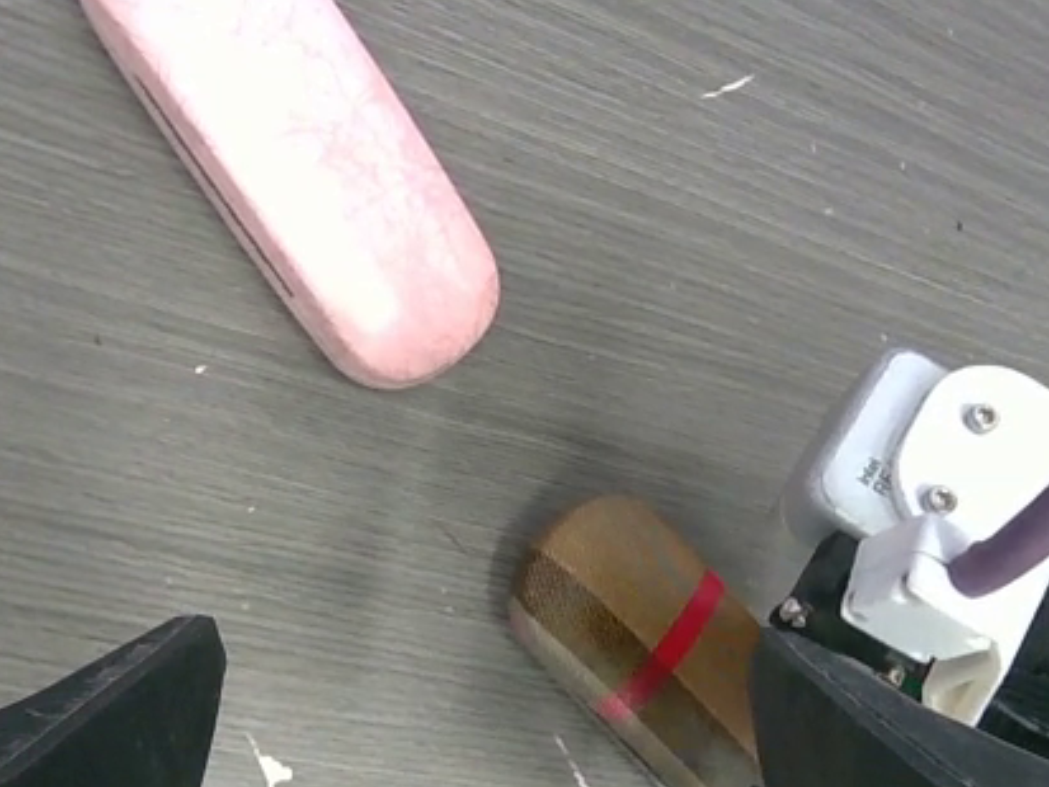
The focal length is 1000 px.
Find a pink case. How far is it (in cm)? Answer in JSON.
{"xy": [209, 11], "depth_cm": 27.1}
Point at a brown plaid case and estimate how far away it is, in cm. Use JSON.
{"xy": [623, 613], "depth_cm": 31.3}
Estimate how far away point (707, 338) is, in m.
0.37
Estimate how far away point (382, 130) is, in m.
0.29
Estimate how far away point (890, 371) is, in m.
0.18
